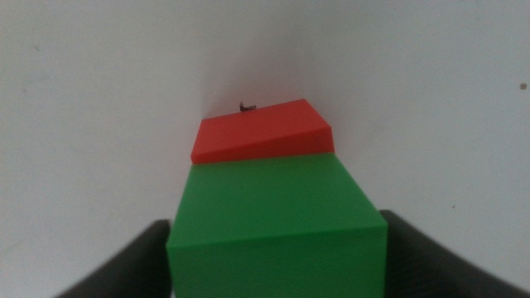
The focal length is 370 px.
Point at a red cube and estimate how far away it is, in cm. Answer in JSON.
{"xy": [261, 134], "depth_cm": 13.3}
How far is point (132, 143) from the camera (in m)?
0.168
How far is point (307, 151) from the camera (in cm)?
13.3
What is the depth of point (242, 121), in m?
0.153
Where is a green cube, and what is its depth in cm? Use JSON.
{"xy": [277, 223], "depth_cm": 9.2}
